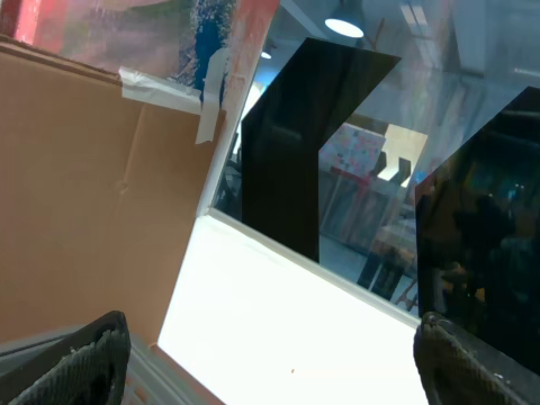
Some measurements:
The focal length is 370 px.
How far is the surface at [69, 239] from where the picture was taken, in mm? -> 588 mm.
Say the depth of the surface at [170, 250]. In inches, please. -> 31.5 in.
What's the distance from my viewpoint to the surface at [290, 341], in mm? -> 727 mm.
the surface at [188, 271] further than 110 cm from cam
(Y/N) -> N.
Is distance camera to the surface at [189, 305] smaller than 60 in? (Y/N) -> Y.
